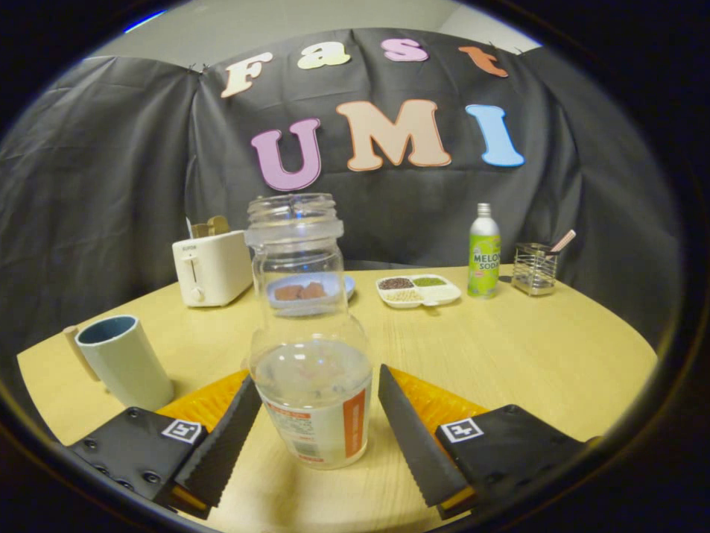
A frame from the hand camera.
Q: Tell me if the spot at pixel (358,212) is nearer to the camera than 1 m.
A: yes
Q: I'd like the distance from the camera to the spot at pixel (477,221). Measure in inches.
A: 15.4 in
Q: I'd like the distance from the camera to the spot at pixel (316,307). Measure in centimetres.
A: 9.6 cm
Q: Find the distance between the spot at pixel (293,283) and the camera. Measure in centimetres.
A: 9.2 cm
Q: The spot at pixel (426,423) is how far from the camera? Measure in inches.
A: 3.1 in
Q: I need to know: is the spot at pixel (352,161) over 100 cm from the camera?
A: no
